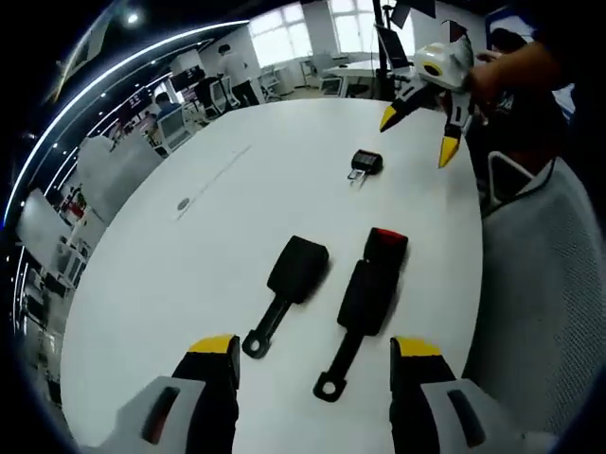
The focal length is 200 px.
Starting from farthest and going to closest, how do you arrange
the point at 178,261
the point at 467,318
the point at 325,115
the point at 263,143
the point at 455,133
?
the point at 325,115 > the point at 263,143 > the point at 178,261 > the point at 455,133 > the point at 467,318

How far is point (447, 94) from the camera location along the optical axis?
19.8 cm

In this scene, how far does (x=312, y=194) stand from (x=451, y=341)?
31.0 centimetres

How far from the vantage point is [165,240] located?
361 millimetres

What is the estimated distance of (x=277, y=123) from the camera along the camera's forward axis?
1.982 feet

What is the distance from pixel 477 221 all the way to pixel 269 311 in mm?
349

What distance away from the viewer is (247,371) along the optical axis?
0.640 feet

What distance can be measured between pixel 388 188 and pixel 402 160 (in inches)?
4.18

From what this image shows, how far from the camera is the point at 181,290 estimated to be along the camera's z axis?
27.8cm

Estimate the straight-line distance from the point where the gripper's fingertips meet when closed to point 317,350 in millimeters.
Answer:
107

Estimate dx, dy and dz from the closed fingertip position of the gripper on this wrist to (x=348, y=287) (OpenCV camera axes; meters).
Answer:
(0.036, -0.009, 0.093)

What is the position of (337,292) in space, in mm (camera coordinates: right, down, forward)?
(31, 63, 237)

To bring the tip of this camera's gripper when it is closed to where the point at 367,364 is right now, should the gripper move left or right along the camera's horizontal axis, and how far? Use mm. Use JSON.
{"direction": "right", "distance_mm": 57}

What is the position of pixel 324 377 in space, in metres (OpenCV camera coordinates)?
(0.013, 0.145, 0.177)

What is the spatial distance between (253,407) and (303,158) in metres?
0.459

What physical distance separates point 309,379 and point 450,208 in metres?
0.327

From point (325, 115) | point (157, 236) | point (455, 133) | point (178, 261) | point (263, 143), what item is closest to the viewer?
point (455, 133)

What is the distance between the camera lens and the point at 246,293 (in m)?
0.258

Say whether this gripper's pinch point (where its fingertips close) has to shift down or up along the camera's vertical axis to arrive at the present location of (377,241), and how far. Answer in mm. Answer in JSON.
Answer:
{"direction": "up", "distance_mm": 57}

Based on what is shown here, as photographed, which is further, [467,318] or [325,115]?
[325,115]

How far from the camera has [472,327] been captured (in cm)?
17.0

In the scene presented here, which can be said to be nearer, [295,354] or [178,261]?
[295,354]

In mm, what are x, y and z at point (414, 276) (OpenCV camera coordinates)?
(130, 45, 229)

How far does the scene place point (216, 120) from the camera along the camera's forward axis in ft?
2.881

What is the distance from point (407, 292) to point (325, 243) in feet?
0.427

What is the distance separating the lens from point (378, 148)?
0.405 m
